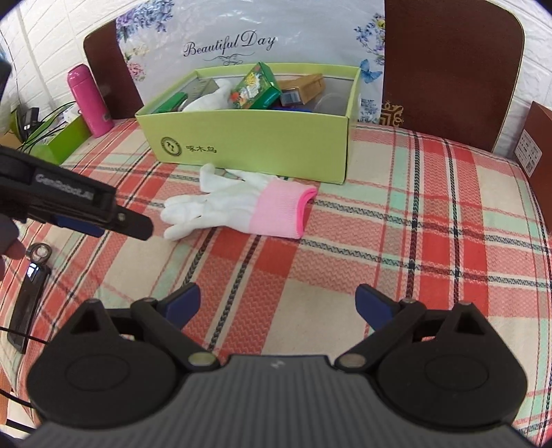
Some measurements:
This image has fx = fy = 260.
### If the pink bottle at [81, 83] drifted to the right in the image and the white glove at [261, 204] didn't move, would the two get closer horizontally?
Yes.

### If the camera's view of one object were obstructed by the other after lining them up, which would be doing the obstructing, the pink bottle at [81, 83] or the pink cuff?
The pink cuff.

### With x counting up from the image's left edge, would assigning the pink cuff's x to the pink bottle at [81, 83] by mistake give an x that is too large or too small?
Too large.

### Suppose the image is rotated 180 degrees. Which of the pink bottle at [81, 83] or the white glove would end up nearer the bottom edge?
The pink bottle.

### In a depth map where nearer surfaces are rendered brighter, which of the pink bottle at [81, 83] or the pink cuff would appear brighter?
The pink cuff.

